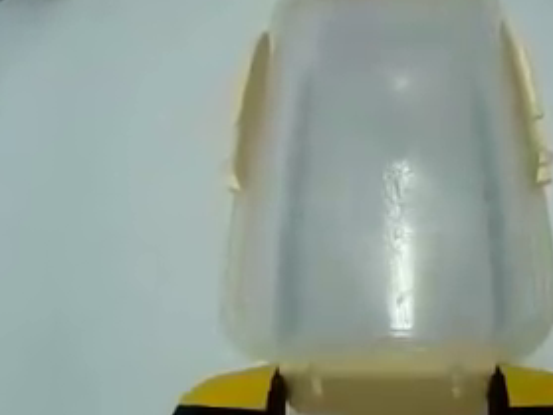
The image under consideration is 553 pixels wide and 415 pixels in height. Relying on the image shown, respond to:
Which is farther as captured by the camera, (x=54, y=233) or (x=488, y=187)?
(x=54, y=233)

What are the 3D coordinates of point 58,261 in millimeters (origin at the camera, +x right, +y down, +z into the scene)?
(-154, 38, 262)

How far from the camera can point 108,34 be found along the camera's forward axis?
350 mm

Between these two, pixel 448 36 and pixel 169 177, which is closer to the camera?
pixel 448 36

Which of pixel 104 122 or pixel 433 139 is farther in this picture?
pixel 104 122

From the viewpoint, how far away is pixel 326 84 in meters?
0.21

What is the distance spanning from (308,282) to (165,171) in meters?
0.13

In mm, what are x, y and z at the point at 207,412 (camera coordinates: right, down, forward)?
(-19, 48, 92)

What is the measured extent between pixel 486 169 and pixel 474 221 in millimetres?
26

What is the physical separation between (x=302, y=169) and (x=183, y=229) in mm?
85

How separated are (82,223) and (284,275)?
0.535 feet

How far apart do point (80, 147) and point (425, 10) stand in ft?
0.85

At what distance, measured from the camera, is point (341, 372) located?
0.11 meters

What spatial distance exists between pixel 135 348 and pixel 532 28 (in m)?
0.32

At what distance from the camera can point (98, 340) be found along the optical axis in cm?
23.0

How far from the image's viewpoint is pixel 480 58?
7.46 inches

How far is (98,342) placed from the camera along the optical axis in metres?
0.23

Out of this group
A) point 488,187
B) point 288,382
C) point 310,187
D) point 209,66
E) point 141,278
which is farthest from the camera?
point 209,66

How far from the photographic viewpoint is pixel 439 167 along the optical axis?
17.6cm

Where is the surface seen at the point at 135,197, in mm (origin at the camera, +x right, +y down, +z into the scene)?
(-91, -5, 260)

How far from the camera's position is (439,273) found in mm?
159

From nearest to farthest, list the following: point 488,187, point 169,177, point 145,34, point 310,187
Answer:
point 488,187, point 310,187, point 169,177, point 145,34

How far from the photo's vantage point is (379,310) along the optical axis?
0.16 m
